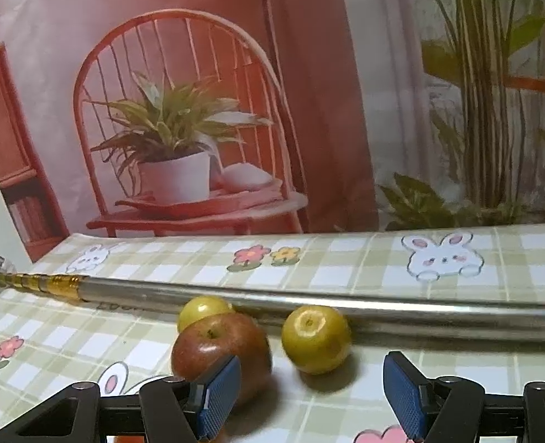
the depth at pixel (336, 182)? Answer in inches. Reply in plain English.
The depth of pixel (336, 182) is 25.2 inches.
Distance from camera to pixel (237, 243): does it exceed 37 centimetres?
yes
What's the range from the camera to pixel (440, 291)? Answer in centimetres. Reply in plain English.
Pixel (440, 291) has a depth from the camera of 31.6 centimetres.
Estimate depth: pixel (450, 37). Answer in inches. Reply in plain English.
From where the picture was taken, pixel (450, 37) is about 19.1 inches away.
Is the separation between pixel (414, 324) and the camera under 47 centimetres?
yes
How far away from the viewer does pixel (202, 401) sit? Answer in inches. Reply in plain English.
Pixel (202, 401) sits 3.7 inches from the camera.
